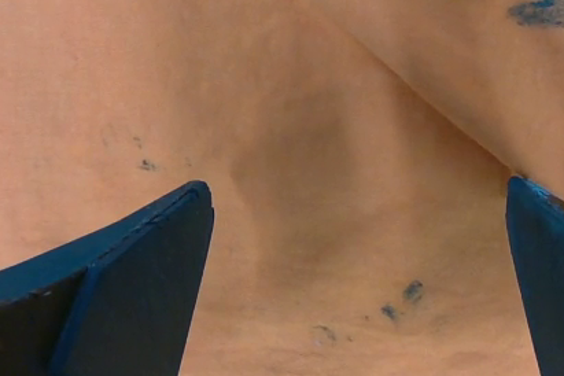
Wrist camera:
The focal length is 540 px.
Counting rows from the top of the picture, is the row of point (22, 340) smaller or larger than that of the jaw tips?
Larger
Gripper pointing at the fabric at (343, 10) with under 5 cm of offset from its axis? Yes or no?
Yes
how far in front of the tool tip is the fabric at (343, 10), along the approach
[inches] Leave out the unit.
1.6
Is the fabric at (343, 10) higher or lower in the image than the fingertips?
Higher
